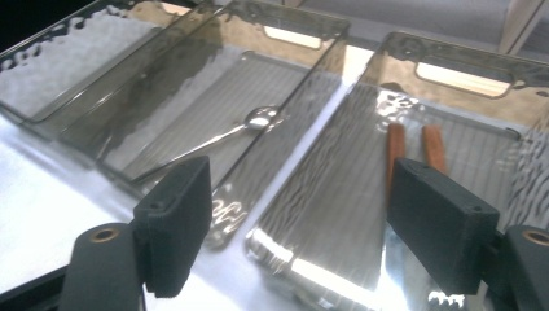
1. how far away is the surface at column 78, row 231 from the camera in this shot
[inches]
10.4 in.
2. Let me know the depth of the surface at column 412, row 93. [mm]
325 mm.
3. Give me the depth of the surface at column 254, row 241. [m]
0.166 m.
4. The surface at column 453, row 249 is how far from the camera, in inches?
2.8 in.
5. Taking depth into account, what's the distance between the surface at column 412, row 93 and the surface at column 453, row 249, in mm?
294 mm.
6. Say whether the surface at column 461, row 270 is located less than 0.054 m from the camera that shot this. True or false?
False.
